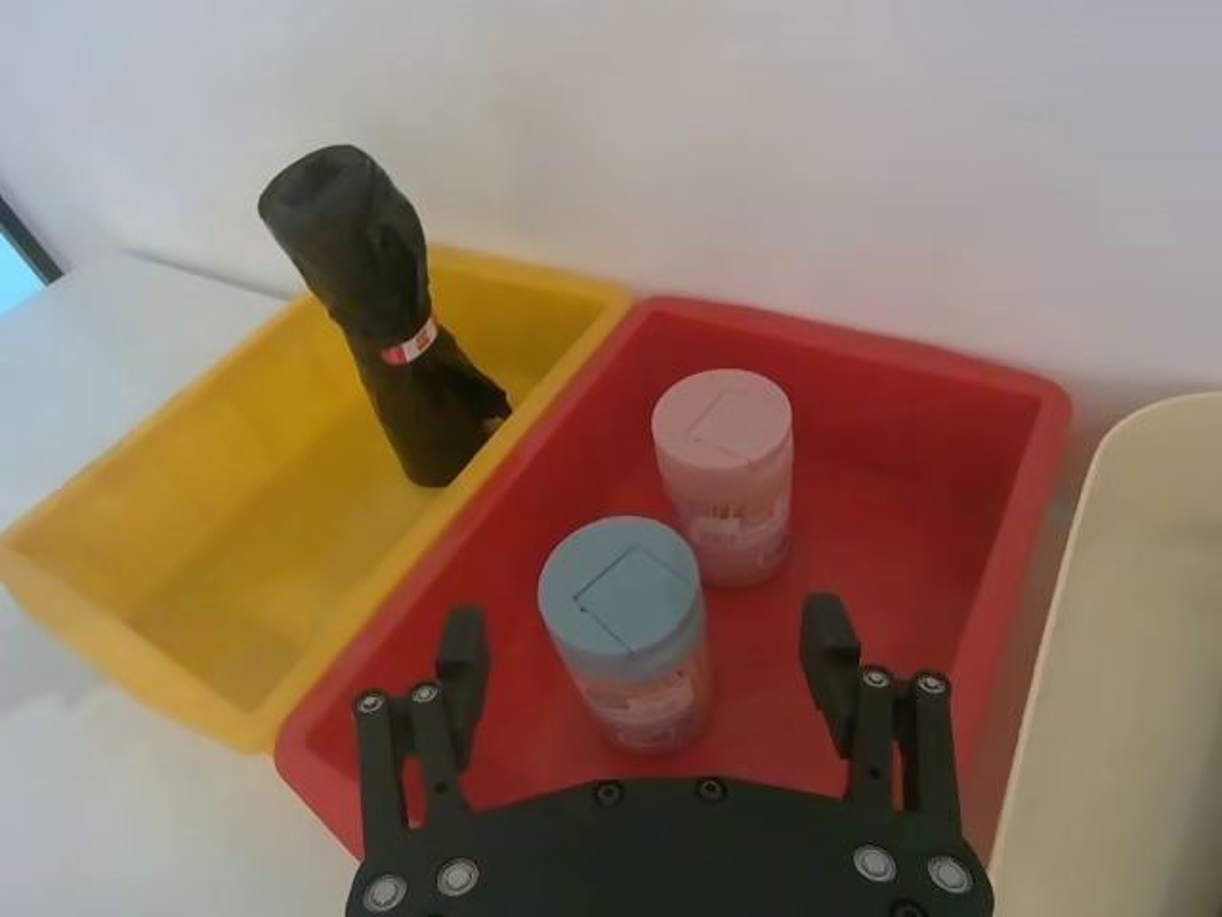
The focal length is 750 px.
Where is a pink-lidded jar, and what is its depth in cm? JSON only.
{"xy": [722, 474], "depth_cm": 25.5}
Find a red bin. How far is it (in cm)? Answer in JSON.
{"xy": [900, 572], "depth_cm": 30.2}
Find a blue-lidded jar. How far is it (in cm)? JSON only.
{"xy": [623, 619], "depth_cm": 21.7}
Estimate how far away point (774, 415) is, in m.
0.263
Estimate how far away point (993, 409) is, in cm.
27.9
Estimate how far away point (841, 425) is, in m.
0.326
